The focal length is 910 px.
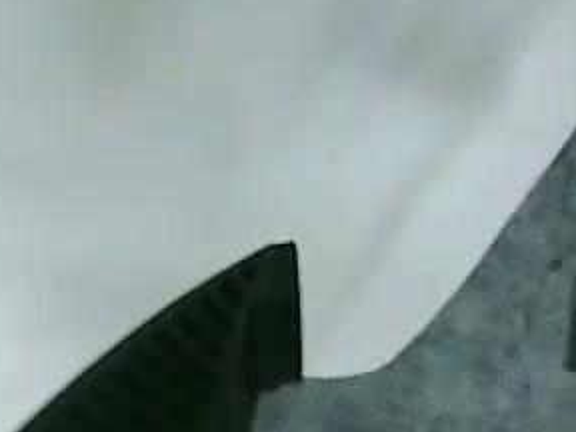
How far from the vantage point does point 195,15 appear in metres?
0.161

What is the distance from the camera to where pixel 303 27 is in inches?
6.32

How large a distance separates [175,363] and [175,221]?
70 mm

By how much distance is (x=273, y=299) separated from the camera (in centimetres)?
12.6

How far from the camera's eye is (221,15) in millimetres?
161

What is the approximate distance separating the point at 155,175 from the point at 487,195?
6.3cm

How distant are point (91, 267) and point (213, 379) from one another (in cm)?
8.0

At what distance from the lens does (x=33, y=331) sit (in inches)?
7.49

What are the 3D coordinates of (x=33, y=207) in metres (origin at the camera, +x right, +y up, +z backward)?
(-0.048, 0.002, -0.178)

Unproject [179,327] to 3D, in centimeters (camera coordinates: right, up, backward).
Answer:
(-1.3, -1.4, -11.7)

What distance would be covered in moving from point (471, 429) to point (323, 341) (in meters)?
0.039

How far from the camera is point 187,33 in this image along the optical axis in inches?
6.40

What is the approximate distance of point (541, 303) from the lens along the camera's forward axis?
18.1cm

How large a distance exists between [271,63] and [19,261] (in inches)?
2.51

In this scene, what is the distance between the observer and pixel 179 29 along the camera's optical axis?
162 mm

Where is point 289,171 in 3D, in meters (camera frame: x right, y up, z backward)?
(0.000, 0.008, -0.172)

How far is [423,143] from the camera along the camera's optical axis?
16.6 centimetres

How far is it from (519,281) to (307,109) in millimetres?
54
